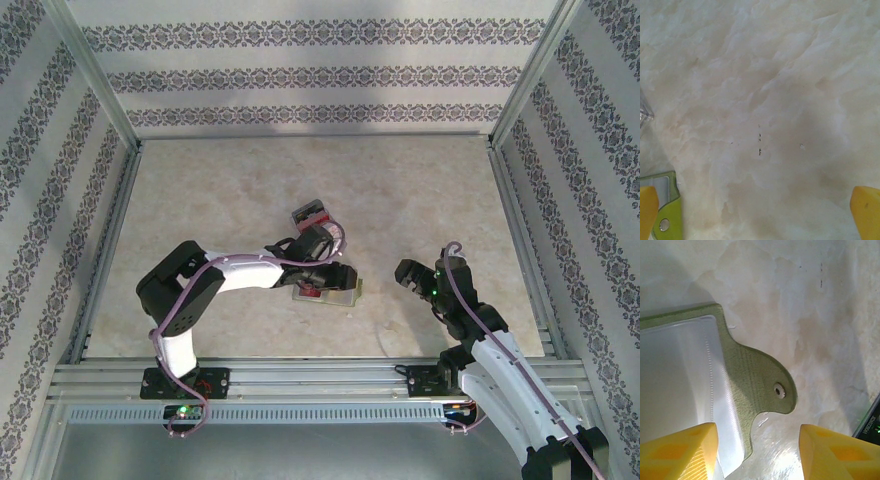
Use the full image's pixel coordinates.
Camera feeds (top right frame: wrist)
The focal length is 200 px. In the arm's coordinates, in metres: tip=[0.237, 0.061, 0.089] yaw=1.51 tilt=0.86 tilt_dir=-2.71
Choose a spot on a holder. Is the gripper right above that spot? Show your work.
Holder: pixel (672, 197)
Going straight down, the gripper lands at: (801, 189)
Gap right in the image ≈ -0.143 m
Gap up in the image ≈ -0.012 m
Image right, in the arm's axes = (cos(yaw), sin(yaw)) = (cos(1.51), sin(1.51)) = (0.061, 0.998)
Image up, in the arm's axes = (-sin(yaw), cos(yaw)) = (-0.998, 0.061)
Move = gap right · image right + gap up · image up = -0.143 · (0.061, 0.998) + (-0.012) · (-0.998, 0.061) = (0.003, -0.143) m
Goal = tip + move = (0.237, 0.061) + (0.003, -0.143) = (0.240, -0.082) m
Distance to move = √(0.003² + (-0.143)²) = 0.143 m
Lined up (within 0.02 m)? 0.143 ≥ 0.02, so no
